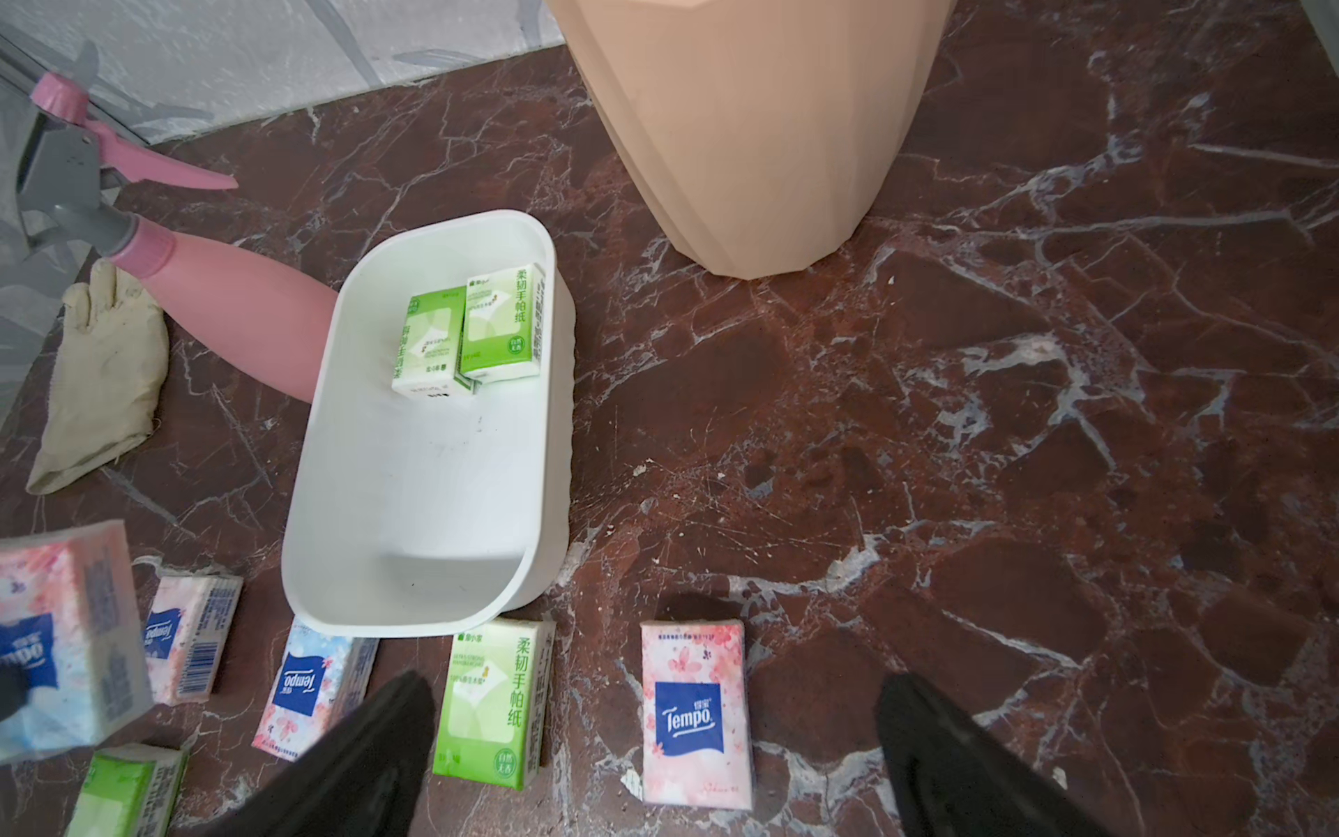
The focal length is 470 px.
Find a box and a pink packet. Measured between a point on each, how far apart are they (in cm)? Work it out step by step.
Box: at (490, 730), depth ≈ 24.8 cm
Pink packet: at (694, 707), depth ≈ 22.8 cm
Offset across the image ≈ 10.8 cm
Depth offset = 24.8 - 22.8 = 2.0 cm
Total distance = √(offset across the image² + depth offset²) = √(10.8² + 2.0²) = 11.0 cm
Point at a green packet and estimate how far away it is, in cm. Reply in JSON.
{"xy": [127, 797], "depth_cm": 29.2}
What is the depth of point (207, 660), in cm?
32.3
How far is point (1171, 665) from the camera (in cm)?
21.3
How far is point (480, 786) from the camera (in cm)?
26.8
